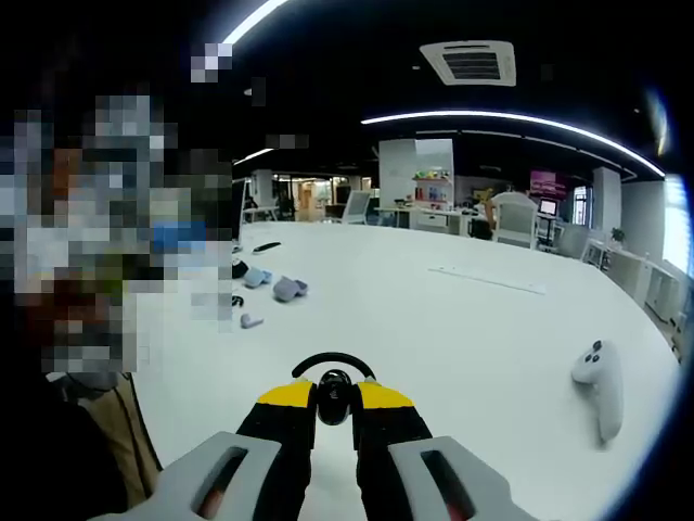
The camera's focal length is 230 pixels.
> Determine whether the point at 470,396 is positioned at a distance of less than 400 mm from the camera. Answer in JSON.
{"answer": true}
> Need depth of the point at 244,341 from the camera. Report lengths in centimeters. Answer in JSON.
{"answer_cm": 26.8}
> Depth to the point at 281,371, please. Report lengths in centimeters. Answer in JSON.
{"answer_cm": 22.0}
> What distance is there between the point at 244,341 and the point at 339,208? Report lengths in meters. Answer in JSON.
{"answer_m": 5.330}
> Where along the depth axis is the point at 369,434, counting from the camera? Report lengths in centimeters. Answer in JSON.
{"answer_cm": 6.3}
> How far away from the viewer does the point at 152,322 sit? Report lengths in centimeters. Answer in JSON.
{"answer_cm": 29.2}
